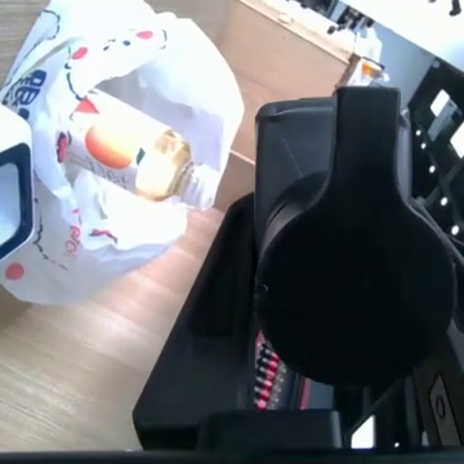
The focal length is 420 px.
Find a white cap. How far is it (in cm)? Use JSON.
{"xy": [200, 187], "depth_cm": 35.8}
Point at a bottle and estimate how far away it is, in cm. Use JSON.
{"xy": [125, 147], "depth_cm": 33.9}
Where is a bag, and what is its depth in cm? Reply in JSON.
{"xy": [105, 45], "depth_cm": 31.7}
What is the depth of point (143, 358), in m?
0.600
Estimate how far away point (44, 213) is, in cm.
34.7
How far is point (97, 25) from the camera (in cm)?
33.0
